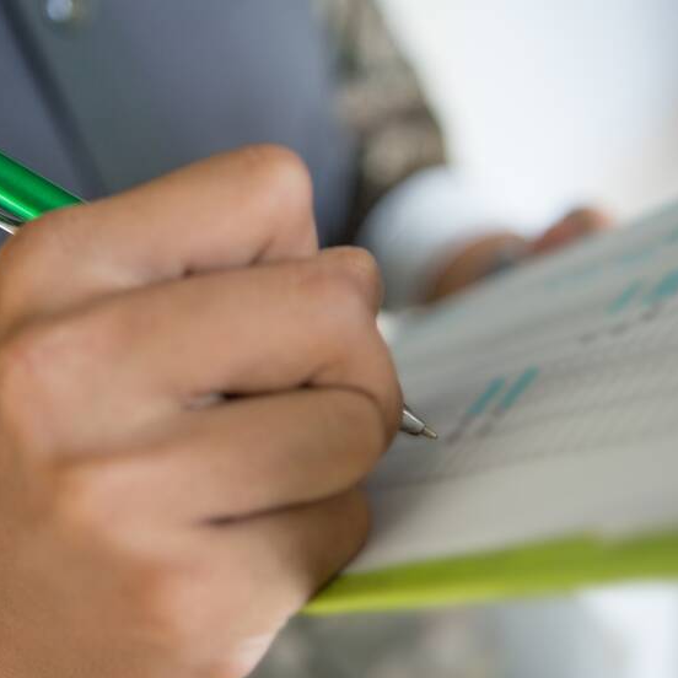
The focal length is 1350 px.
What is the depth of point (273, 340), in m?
0.191
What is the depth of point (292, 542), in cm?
19.2
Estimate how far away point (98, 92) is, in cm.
34.1
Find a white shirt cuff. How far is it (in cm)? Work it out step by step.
Location: (425, 230)
Endpoints: (382, 269), (472, 187)
Apparent span = √((472 - 382)² + (269 - 187)²) = 122 px
Real span ≈ 3.8 cm
Depth = focal length × real span / apparent span = 1350 × 3.8 / 122 = 42.0 cm
